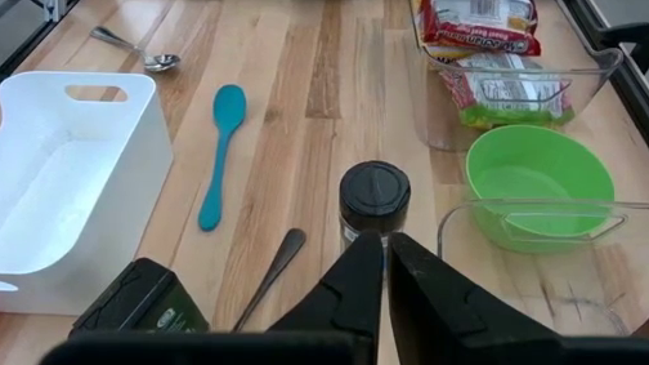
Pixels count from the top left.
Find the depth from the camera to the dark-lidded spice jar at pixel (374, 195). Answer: 25.4 centimeters
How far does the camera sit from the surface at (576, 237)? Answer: 30.7 centimeters
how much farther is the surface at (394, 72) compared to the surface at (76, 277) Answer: 22.0 centimeters
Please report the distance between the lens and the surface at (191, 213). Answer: 38.2 centimeters
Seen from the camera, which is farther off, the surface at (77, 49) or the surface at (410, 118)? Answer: The surface at (77, 49)
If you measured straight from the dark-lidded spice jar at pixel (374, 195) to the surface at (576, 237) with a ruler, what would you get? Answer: 17.3 centimeters
